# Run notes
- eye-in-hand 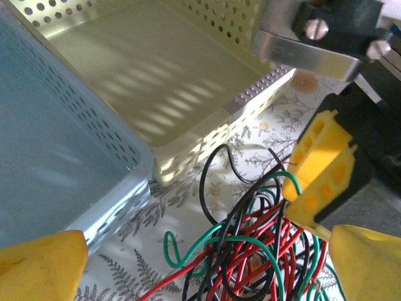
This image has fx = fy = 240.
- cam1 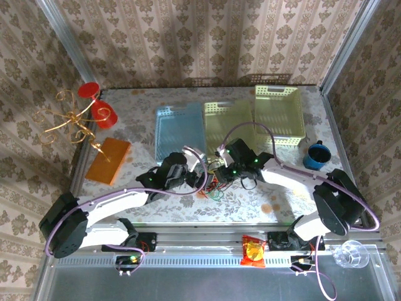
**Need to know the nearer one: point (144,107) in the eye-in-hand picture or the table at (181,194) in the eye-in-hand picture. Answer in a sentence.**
Between point (144,107) in the eye-in-hand picture and the table at (181,194) in the eye-in-hand picture, the lens is nearest to the table at (181,194) in the eye-in-hand picture.

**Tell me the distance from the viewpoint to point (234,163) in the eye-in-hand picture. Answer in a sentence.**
The camera sees point (234,163) in the eye-in-hand picture at a depth of 9.8 in.

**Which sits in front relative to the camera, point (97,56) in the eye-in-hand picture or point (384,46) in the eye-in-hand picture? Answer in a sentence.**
In the comparison between point (97,56) in the eye-in-hand picture and point (384,46) in the eye-in-hand picture, the closer to the camera is point (384,46) in the eye-in-hand picture.

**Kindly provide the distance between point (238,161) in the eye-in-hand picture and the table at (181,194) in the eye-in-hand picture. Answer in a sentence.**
From point (238,161) in the eye-in-hand picture to the table at (181,194) in the eye-in-hand picture it is 2.6 in.

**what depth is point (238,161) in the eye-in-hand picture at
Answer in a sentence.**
From where the picture was taken, point (238,161) in the eye-in-hand picture is about 9.8 in away.

